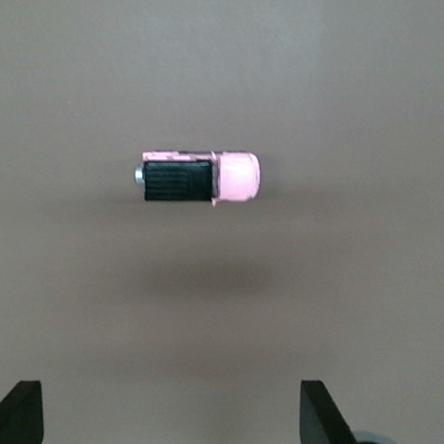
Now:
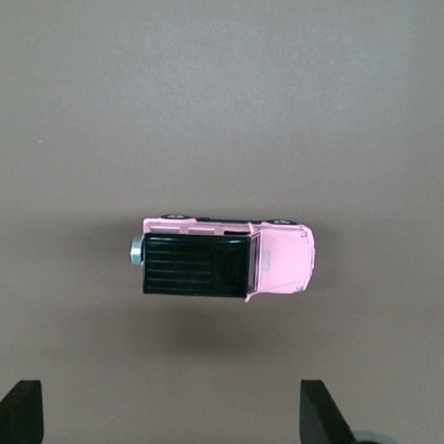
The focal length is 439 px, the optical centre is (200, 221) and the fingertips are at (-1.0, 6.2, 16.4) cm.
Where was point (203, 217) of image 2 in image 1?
[183, 150]
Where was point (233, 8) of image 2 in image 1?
[197, 2]
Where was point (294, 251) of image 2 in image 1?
[244, 170]
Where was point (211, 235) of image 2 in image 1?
[188, 161]
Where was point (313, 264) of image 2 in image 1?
[259, 180]
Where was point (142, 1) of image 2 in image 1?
[134, 1]
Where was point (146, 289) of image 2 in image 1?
[146, 198]
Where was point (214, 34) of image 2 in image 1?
[185, 22]
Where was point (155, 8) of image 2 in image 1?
[143, 5]
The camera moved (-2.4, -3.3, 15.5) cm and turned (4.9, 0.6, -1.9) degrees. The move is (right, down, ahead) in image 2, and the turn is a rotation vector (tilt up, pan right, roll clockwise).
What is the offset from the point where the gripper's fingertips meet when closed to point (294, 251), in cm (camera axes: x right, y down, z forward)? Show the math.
In image 1: (244, 170)
Lens distortion: small
Corrected for the turn = (244, 170) rotated by (-4.9, -0.6, 1.9) degrees = (240, 209)
Disparity in x = 240 - 294 = -54 px
Pixels from centre = 240 - 200 = 40 px
Depth = (focal length × move right - pixels from centre × move ahead) / disparity = (439 × (-2.4) - 40 × 15.5) / (-54) = (-1053.6 - 620) / (-54) = -1673.6 / (-54) = 31.0 cm
Right of the camera = (x - centre x) × depth / focal length = (294 - 200) × 31.0 / 439 = 6.6 cm
Down from the camera = (y - centre y) × depth / focal length = (251 - 221) × 31.0 / 439 = 2.1 cm
From the fingertips = (right, down, depth) - fingertips = (6.6, 2.1, 31.0) - (-1.0, 6.2, 16.4) = (7.6, -4.1, 14.6) cm
Between the fingers? no
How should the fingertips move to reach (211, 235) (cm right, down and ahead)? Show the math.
In image 1: (188, 161)
Lens distortion: small
Corrected for the turn = (188, 161) rotated by (-4.9, -0.6, 1.9) degrees = (185, 198)
Disparity in y = 198 - 235 = -37 px
Pixels from centre = 198 - 221 = -23 px
Depth = (focal length × move down - pixels from centre × move ahead) / disparity = (439 × (-3.3) - (-23) × 15.5) / (-37) = (-1448.7 - (-356.5)) / (-37) = -1092.2 / (-37) = 29.5 cm
Right of the camera = (x - centre x) × depth / focal length = (211 - 200) × 29.5 / 439 = 0.7 cm
Down from the camera = (y - centre y) × depth / focal length = (235 - 221) × 29.5 / 439 = 0.9 cm
From the fingertips = (right, down, depth) - fingertips = (0.7, 0.9, 29.5) - (-1.0, 6.2, 16.4) = (1.7, -5.3, 13.1) cm
Between the fingers? no
